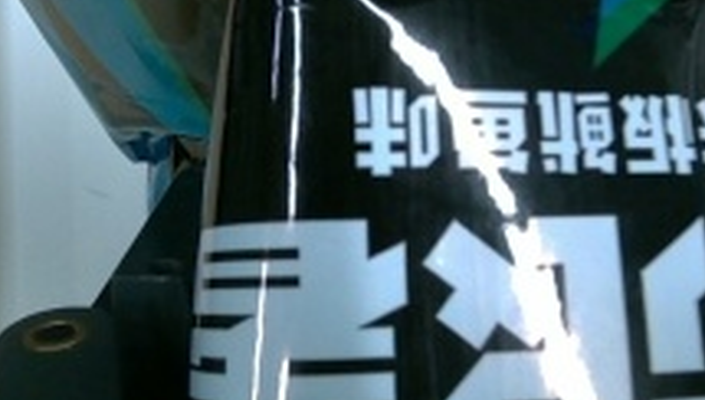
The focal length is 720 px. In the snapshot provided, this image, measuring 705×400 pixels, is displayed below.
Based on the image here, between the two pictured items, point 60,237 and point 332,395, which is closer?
point 332,395

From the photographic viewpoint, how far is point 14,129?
8.48 inches

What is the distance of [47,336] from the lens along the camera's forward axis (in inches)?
2.91

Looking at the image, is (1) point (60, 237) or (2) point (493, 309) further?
(1) point (60, 237)

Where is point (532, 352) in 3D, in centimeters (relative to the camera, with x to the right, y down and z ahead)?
(1.5, 1.3, 6.1)

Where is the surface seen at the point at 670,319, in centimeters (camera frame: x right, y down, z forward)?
(2.8, 1.0, 6.3)

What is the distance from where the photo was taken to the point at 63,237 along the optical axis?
0.701ft

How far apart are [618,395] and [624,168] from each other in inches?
0.77

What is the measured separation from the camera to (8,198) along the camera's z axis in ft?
0.69

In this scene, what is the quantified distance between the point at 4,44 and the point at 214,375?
19.5 centimetres

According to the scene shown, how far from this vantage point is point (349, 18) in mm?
61

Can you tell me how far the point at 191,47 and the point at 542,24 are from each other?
0.136ft

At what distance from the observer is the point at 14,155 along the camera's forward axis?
0.21m

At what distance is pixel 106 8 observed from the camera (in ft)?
0.28

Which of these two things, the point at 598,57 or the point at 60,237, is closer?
the point at 598,57

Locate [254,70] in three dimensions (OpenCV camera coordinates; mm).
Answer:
(-9, -11, 62)

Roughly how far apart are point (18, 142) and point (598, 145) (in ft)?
0.64

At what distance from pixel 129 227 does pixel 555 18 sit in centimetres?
18.1

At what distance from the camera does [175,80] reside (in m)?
0.09

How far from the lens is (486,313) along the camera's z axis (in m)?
0.06
